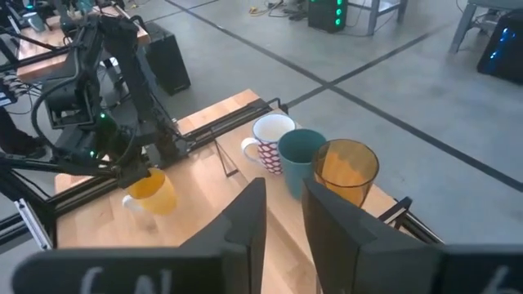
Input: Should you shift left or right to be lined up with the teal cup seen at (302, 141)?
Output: right
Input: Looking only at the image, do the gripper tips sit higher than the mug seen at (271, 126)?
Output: no
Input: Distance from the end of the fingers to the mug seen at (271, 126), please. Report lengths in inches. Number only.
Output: 16.6
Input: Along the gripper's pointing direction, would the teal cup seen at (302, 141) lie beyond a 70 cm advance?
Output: no
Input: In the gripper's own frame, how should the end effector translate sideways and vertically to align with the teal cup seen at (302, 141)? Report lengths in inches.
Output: right by 2.4; down by 4.1
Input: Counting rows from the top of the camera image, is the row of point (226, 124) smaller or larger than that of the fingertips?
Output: smaller
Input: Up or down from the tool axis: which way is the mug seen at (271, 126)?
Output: down
